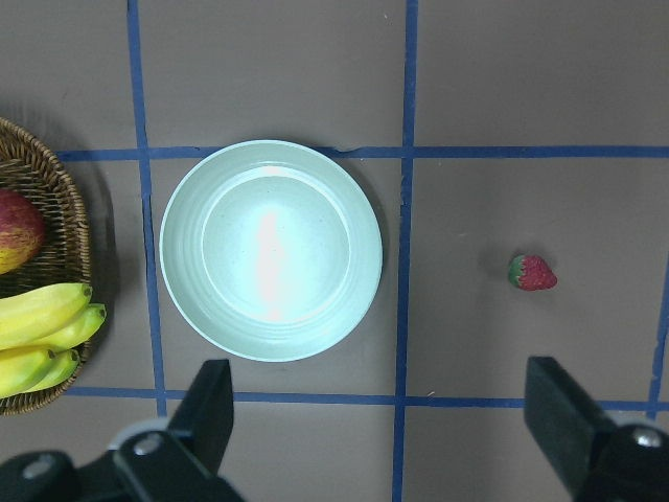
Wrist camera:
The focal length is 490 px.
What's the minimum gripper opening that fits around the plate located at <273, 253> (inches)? About 7.7 inches.
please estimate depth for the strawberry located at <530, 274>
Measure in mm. About 414 millimetres.
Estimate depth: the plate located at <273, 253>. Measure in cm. About 44.4 centimetres.
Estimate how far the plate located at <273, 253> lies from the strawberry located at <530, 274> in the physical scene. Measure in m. About 0.224 metres.
